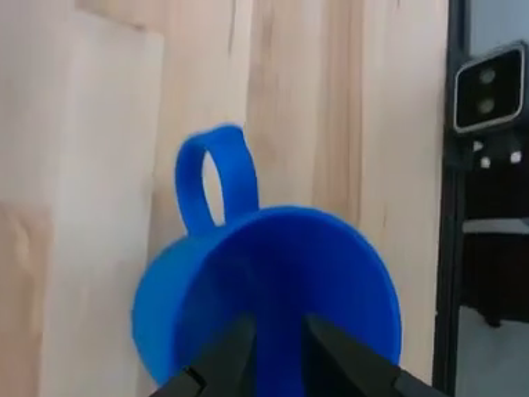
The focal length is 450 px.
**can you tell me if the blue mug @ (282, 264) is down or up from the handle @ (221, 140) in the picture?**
down

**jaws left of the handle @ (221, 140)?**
no

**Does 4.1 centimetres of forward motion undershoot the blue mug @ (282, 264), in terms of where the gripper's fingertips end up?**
yes

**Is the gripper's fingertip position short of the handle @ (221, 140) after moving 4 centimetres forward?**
yes

